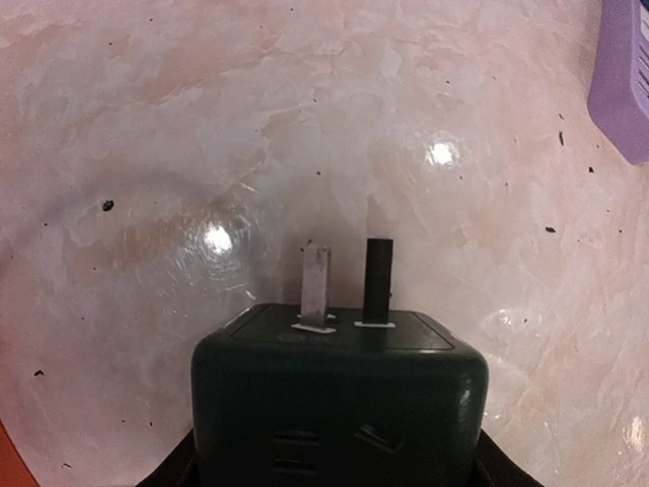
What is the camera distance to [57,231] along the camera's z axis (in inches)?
4.13

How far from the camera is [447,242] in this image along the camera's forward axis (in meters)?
0.124

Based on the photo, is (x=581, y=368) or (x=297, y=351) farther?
(x=581, y=368)

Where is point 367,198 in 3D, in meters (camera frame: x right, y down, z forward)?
(0.014, -0.015, 0.120)

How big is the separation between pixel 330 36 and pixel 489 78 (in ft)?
0.226

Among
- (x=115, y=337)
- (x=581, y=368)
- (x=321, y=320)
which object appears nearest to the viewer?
(x=321, y=320)

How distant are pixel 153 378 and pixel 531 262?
0.149 meters

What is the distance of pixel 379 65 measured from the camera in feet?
0.405

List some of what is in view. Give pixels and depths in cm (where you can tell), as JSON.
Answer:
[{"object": "table", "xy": [152, 152], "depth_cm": 11.1}, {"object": "dark green plug", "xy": [340, 396], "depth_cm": 5.8}, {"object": "purple strip", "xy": [624, 81]}]

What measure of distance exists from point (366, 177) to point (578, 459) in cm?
18.0

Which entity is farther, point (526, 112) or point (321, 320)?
point (526, 112)

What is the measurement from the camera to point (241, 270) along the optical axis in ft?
0.373

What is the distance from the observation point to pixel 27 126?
0.340 feet

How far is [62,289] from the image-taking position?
0.104 metres

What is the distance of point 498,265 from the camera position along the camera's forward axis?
12.6 centimetres

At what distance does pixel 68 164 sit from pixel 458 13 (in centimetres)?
17.3

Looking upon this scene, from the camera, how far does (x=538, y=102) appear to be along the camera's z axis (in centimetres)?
13.3

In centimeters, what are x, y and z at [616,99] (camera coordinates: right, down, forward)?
(13.6, -6.8, 11.9)
